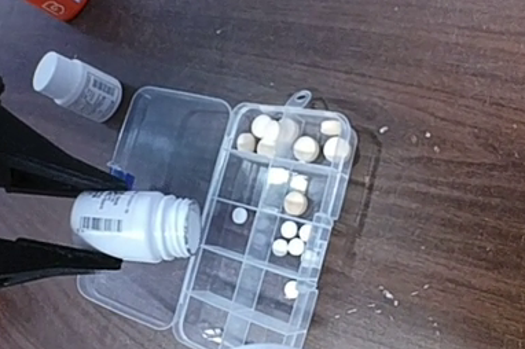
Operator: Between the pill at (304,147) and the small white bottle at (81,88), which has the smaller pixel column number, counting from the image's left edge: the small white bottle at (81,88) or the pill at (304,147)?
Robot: the small white bottle
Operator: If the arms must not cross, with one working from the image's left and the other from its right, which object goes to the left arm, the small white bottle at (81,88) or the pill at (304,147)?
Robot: the small white bottle
